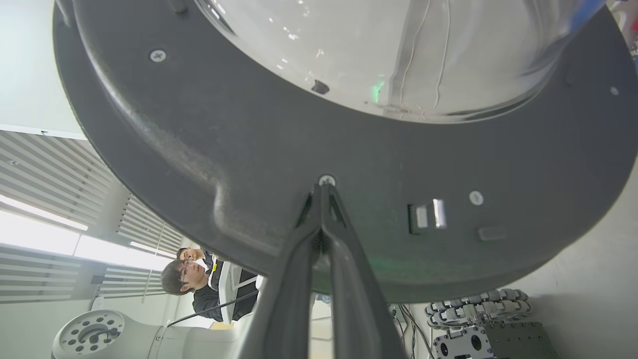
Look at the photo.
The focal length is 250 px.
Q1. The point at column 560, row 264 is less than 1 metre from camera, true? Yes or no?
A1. yes

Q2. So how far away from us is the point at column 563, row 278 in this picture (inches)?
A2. 17.1

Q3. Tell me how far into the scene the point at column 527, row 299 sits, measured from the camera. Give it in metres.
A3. 0.485

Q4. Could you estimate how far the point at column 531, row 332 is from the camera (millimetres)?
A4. 422

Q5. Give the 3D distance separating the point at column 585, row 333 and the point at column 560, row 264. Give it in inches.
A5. 4.6

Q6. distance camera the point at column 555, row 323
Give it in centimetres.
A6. 42.9

